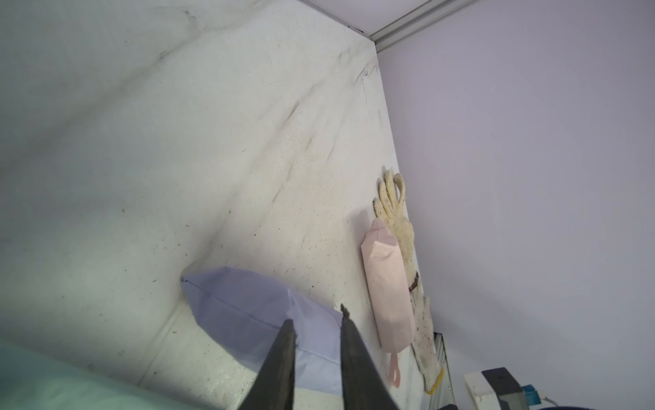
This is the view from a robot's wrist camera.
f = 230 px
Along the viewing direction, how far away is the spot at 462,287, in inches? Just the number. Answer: 22.6
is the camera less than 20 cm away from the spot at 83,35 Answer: yes
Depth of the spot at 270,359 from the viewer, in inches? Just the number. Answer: 2.8
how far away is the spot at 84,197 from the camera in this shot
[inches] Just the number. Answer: 4.4
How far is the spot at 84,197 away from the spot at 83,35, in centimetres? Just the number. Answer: 7.8
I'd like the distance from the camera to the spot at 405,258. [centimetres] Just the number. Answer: 44.5
